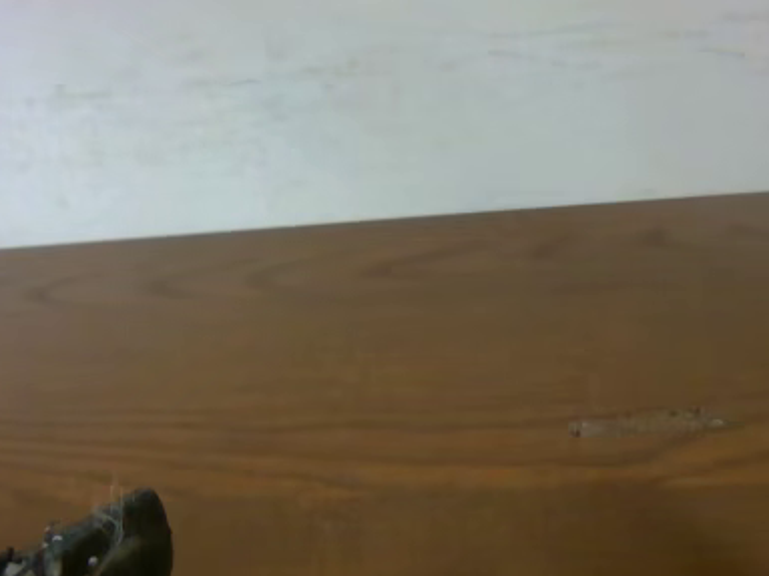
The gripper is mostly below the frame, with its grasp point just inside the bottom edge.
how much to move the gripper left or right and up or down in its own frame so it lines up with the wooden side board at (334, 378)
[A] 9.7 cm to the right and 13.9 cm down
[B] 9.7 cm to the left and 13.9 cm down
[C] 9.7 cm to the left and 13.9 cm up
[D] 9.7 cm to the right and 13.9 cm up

B

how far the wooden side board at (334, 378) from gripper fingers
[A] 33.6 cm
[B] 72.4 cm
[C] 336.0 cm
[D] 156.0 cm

A

